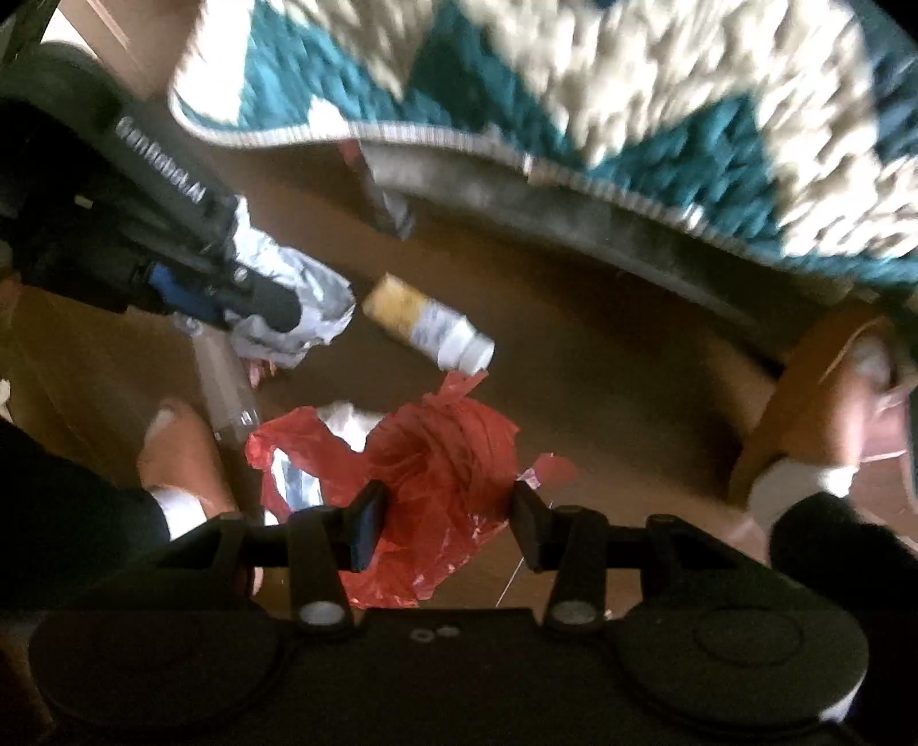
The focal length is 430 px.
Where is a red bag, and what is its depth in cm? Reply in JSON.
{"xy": [442, 459], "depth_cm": 13.5}
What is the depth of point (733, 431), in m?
0.387
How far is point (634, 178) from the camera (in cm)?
21.9
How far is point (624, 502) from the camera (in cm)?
39.1
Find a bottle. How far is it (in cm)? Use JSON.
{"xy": [428, 327], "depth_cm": 40.1}
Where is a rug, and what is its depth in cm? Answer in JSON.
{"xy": [631, 86], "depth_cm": 15.2}
